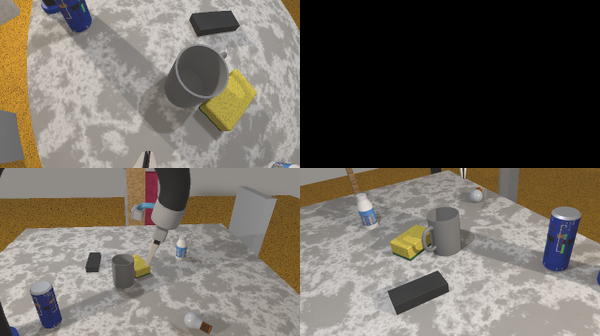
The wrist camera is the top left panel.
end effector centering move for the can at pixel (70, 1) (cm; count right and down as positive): [-14, -21]
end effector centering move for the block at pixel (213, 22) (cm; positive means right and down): [13, -20]
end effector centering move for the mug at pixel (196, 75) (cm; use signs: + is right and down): [9, -8]
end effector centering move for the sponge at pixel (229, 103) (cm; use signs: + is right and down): [14, -3]
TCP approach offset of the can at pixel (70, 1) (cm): 10
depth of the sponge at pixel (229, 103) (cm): 27
